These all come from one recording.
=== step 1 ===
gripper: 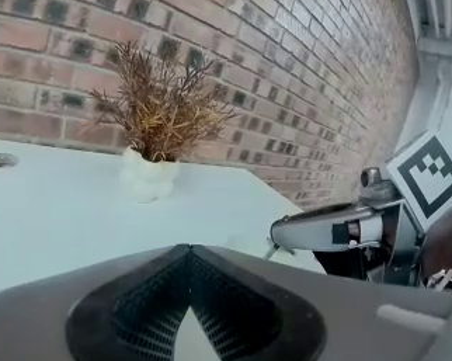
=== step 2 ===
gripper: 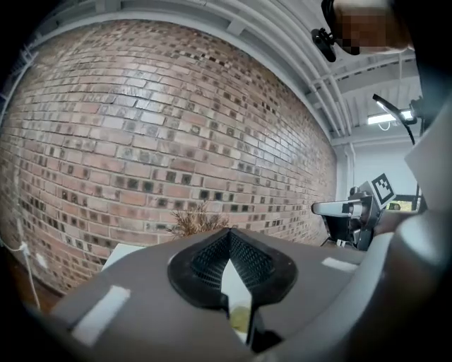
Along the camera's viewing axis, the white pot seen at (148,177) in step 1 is 34 cm out.
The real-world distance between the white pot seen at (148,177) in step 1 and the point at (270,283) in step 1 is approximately 30 cm.
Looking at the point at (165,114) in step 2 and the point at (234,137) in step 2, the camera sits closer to the point at (165,114) in step 2.
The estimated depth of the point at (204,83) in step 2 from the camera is 49 cm.
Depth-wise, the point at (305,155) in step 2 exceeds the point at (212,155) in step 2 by 48 cm.
